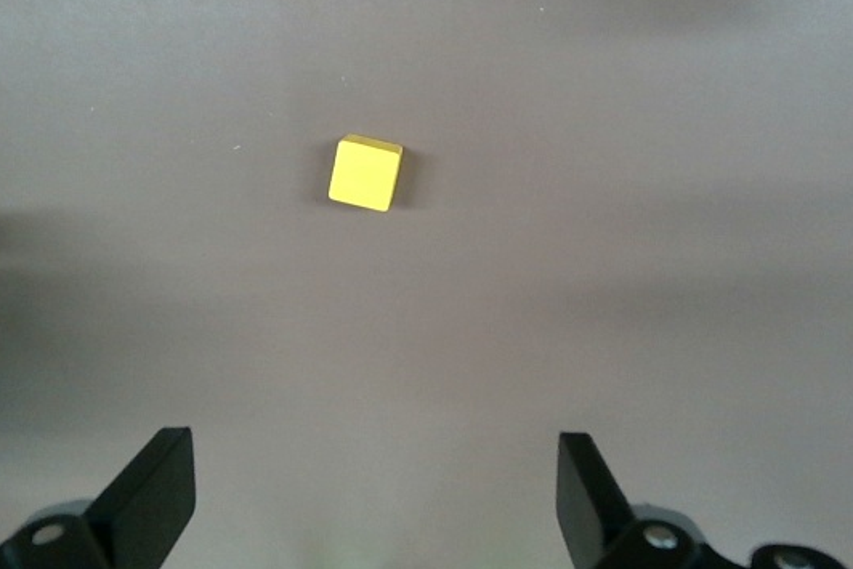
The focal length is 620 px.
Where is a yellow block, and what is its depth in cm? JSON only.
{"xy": [366, 164], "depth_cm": 50.2}
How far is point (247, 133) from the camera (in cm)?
54.4
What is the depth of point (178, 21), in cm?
52.2
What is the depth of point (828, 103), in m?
0.52
